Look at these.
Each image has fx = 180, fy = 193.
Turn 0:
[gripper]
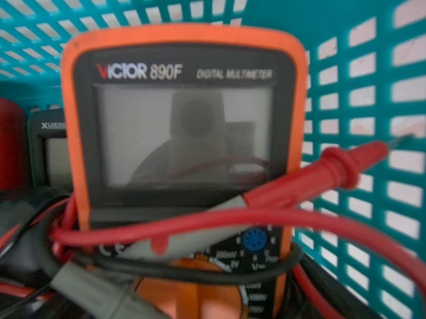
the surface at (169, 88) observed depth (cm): 6
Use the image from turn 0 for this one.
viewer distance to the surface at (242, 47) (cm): 6
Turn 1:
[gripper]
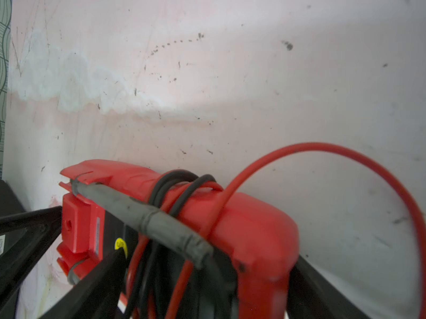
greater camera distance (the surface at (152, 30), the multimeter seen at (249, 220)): surface at (152, 30)
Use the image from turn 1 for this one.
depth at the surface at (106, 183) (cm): 10
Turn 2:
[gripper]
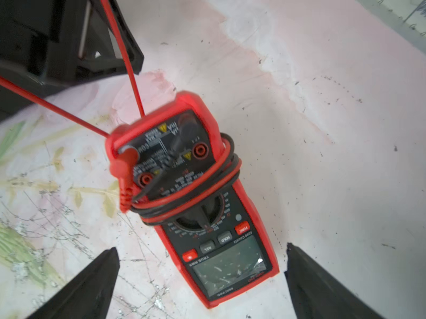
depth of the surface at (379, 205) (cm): 21
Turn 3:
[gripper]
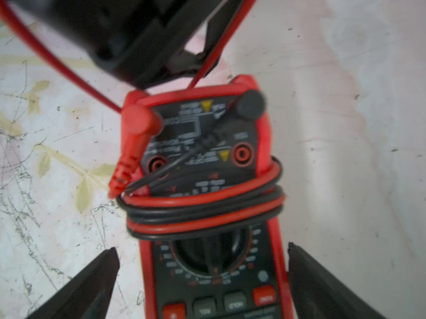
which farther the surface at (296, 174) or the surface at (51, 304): surface at (296, 174)
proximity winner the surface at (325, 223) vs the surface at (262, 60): surface at (325, 223)
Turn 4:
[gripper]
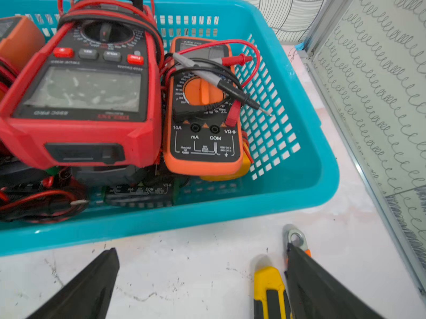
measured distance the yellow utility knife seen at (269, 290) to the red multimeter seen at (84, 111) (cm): 21
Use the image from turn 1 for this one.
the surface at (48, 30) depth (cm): 23
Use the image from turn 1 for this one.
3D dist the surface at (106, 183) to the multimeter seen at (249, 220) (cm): 9
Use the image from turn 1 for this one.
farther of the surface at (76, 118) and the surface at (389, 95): surface at (76, 118)
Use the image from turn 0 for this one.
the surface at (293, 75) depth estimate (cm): 7
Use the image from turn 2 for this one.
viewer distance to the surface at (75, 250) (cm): 22
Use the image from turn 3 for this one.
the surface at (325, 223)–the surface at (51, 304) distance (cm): 19
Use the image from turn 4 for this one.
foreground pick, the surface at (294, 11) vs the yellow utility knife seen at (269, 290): yellow utility knife seen at (269, 290)
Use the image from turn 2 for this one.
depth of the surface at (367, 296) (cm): 19
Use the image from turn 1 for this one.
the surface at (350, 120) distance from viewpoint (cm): 10
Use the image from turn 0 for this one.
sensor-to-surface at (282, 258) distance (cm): 8
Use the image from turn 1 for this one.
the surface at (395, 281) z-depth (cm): 9
